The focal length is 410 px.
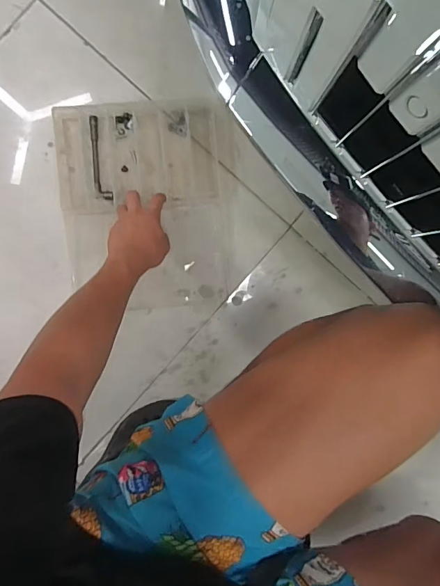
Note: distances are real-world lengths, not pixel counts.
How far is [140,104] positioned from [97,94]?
0.07m

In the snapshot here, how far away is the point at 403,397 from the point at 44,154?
68.0cm

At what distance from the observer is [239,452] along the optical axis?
1.267 feet

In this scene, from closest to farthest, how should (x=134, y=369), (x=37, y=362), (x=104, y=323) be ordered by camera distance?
(x=37, y=362), (x=104, y=323), (x=134, y=369)

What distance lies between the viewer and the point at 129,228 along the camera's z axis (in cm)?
60.2

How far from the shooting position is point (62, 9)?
28.60 inches

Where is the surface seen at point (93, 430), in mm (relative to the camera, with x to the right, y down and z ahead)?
(-216, 235, 703)

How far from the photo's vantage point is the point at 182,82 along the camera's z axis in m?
0.72

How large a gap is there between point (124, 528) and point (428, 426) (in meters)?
0.31

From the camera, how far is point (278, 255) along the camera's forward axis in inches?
29.74

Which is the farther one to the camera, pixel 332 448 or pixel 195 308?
pixel 195 308

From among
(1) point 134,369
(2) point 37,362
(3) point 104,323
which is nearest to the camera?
(2) point 37,362

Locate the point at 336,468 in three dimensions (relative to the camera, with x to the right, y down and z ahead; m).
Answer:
(0.111, 0.167, 0.393)

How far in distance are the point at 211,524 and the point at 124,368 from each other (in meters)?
0.40

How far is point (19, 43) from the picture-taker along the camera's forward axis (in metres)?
0.71

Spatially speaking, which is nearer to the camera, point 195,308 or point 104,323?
point 104,323

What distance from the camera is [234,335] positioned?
75.9cm

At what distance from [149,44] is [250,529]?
0.79 m

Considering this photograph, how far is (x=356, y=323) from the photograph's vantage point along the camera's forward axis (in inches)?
16.67

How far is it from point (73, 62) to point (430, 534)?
92.2cm

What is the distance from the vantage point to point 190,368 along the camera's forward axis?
745 mm

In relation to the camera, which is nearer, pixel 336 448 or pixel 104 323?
pixel 336 448

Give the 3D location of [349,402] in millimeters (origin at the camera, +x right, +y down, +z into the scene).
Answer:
(124, 104, 392)
